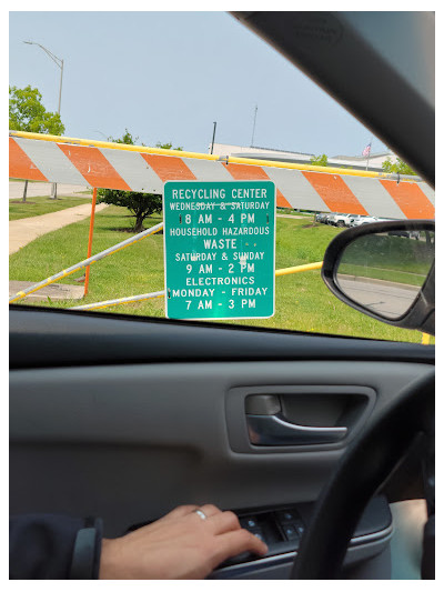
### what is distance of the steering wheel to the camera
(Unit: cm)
93.5

